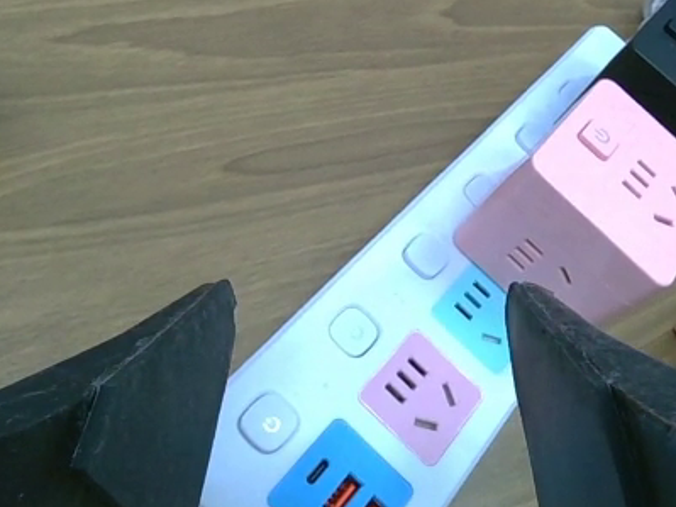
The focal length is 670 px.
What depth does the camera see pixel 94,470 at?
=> 0.085 metres
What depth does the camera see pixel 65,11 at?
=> 0.283 metres
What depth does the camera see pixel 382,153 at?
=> 0.296 metres
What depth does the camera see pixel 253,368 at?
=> 0.211 metres
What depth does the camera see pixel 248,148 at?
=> 0.279 metres
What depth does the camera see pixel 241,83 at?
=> 0.291 metres
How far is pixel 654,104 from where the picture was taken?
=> 0.247 metres
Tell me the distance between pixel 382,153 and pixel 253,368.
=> 0.126 metres
